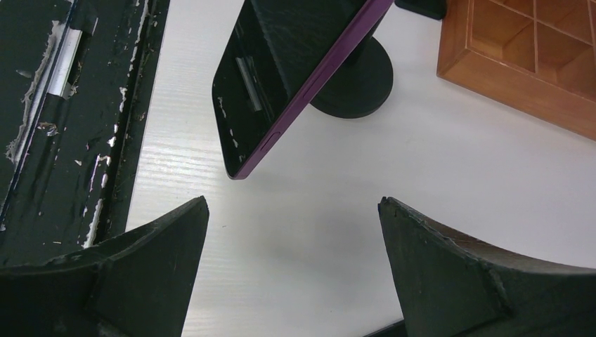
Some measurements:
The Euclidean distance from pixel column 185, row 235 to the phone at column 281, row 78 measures 73 mm.
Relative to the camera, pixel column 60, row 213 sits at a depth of 225 mm.
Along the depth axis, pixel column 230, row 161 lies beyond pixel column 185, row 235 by 49 mm.
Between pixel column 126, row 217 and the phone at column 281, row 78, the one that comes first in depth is the phone at column 281, row 78.
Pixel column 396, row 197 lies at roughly 293 mm from the camera.
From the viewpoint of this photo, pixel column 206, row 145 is 269 mm away.
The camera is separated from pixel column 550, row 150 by 359 mm.
